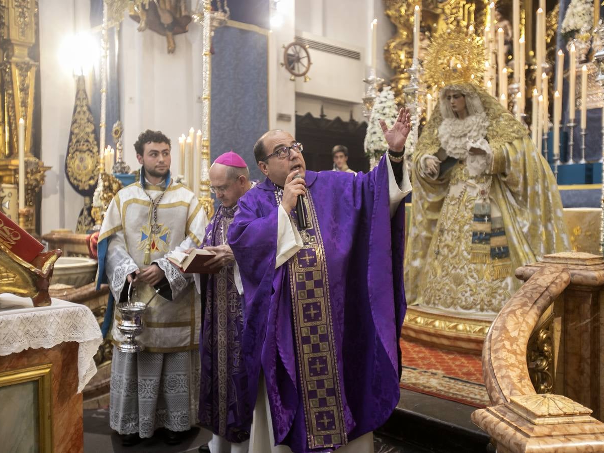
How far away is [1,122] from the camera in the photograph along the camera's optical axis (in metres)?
7.73

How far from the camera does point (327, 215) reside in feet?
9.45

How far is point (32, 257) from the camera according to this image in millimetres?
2691

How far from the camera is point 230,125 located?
826 centimetres

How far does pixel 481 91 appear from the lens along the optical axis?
17.2ft

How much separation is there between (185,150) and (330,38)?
21.8ft

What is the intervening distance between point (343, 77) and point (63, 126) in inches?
215

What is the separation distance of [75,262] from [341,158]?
3659 millimetres

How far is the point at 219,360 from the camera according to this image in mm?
3412

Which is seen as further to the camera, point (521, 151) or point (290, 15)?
point (290, 15)

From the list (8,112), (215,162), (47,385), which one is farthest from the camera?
(8,112)

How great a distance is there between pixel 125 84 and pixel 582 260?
6641 mm

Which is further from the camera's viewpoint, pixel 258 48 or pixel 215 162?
pixel 258 48

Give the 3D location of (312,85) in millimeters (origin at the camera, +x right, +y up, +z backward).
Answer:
(202, 2616, -10787)

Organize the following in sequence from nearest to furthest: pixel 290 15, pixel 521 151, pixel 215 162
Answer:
pixel 215 162, pixel 521 151, pixel 290 15

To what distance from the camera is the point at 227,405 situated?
3300mm

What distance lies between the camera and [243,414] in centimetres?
303

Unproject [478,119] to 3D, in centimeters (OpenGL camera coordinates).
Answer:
(159, 97, -521)

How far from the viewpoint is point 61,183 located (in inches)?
328

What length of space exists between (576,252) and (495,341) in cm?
112

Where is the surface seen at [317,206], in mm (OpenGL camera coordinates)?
(80, 100, -2905)

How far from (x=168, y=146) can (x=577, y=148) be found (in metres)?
6.38
